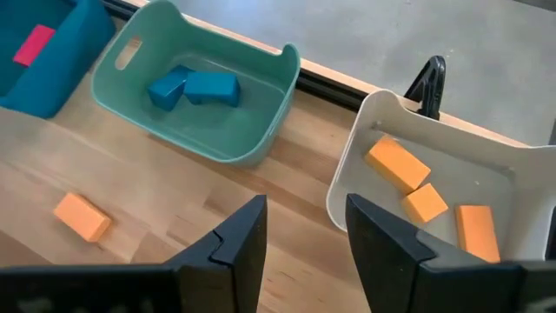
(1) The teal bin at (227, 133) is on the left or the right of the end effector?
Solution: Left
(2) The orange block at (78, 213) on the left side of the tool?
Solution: Yes
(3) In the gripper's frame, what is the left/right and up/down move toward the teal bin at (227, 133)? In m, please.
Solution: 0.082 meters to the left / 0.040 meters down
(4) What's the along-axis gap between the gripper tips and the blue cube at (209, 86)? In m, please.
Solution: 0.250 meters
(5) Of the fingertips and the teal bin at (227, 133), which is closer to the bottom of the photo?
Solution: The fingertips
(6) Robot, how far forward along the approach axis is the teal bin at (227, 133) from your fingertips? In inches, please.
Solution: 9.7 inches
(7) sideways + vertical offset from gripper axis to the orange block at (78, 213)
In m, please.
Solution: 0.249 meters to the left / 0.119 meters down
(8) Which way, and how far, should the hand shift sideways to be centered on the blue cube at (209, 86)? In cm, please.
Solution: 10.0 centimeters to the left
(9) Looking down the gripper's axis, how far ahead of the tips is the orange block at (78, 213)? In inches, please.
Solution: 7.2 inches
